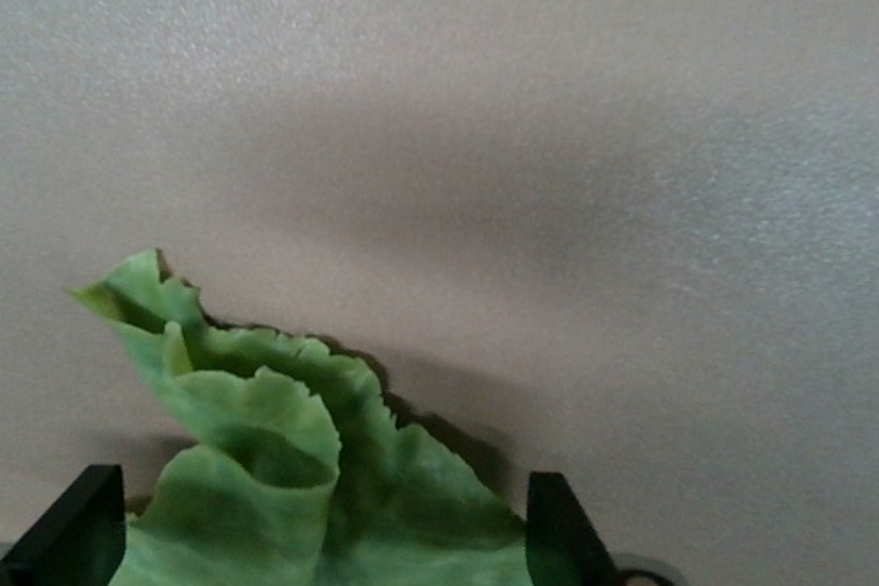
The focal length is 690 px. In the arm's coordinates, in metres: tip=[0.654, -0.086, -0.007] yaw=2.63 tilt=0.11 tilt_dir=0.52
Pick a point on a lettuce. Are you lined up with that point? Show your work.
Lettuce: pixel (310, 519)
Spot straight below the gripper: (326, 504)
Error right in the picture ≈ 0.000 m
Error up in the picture ≈ 0.010 m, ignoring height (the point only appears below the landing spot because of the viewpoint)
Picture right, in the arm's axes = (cos(yaw), sin(yaw)) = (cos(2.63), sin(2.63)) = (-0.872, 0.490)
Picture up, in the arm's axes = (-sin(yaw), cos(yaw)) = (-0.490, -0.872)
Move = error right * picture right + error up * picture up = 0.000 * (-0.872, 0.490) + 0.010 * (-0.490, -0.872) = (-0.005, -0.009) m
Target = tip + move = (0.654, -0.086) + (-0.005, -0.009) = (0.649, -0.095) m
Length of the move = sqrt((-0.005)^2 + (-0.009)^2) = 0.010 m
Lined up (within 0.02 m)? 0.010 < 0.02, so yes
